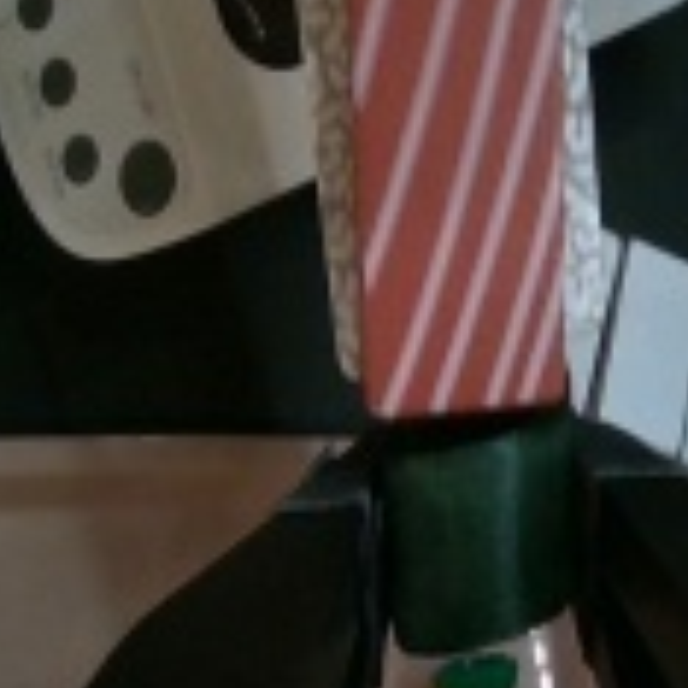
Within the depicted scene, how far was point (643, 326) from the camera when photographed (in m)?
0.216

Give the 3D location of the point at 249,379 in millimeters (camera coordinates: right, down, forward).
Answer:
(-24, 7, 241)

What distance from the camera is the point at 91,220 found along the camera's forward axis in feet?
0.712

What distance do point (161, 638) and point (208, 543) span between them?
147 mm

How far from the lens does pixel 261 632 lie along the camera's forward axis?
88 millimetres

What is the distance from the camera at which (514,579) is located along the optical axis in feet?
0.383

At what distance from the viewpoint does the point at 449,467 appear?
4.55 inches

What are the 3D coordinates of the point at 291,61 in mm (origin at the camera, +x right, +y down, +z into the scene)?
(-12, -50, 220)

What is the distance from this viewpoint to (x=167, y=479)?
0.752ft

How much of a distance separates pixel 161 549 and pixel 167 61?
0.289 feet

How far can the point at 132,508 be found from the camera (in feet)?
0.763

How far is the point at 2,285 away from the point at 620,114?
0.170m

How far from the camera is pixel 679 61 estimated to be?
26.7 cm

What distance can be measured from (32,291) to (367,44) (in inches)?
6.22

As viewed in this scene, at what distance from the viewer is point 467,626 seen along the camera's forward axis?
0.118 meters

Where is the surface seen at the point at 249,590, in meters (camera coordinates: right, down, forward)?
(-0.009, 0.019, 0.096)
